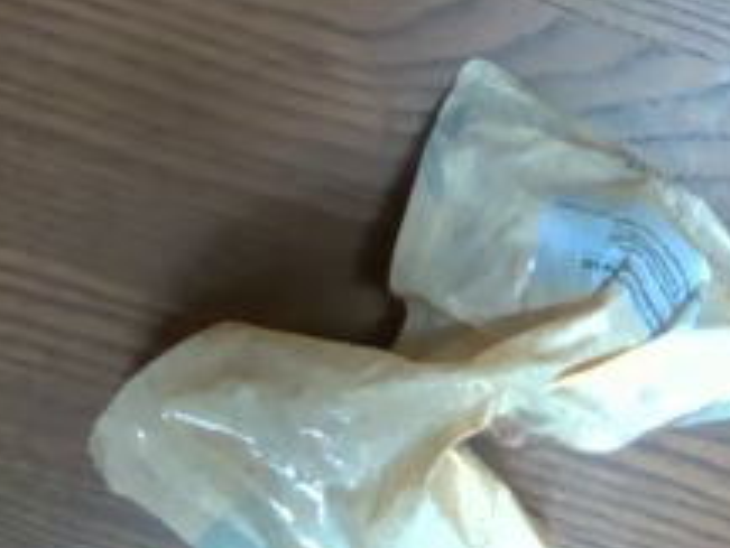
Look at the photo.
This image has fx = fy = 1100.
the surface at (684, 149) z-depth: 34 cm.
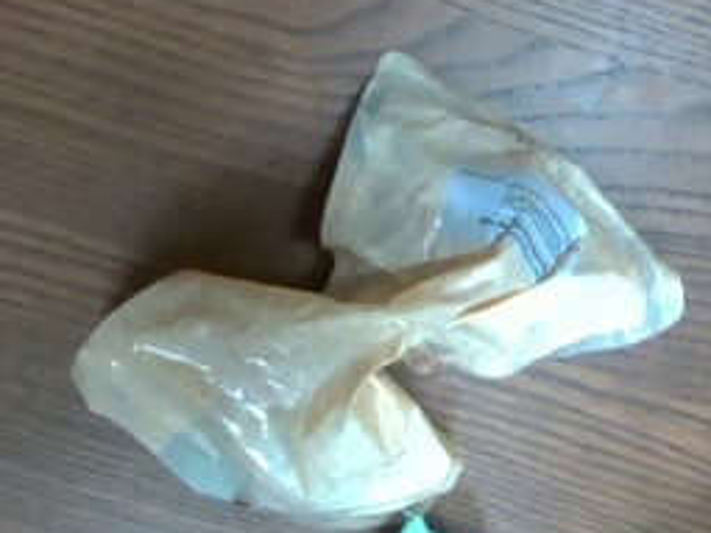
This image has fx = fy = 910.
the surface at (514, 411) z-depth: 37 cm.
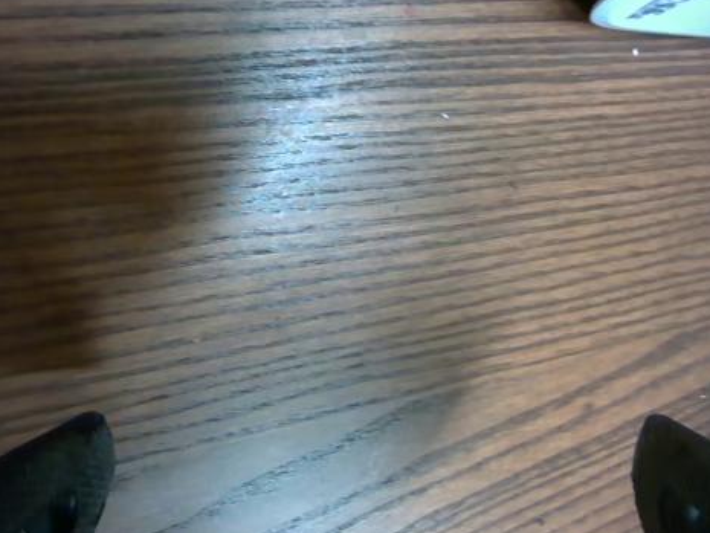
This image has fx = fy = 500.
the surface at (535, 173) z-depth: 13 cm.
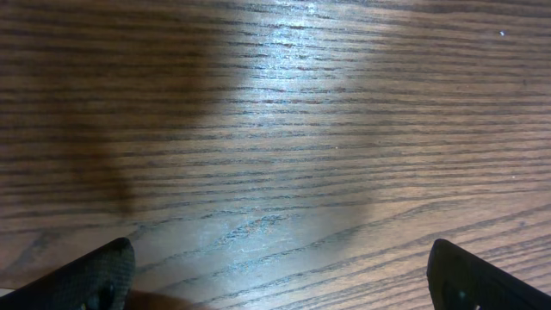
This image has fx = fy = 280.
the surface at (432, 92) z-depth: 11 cm.
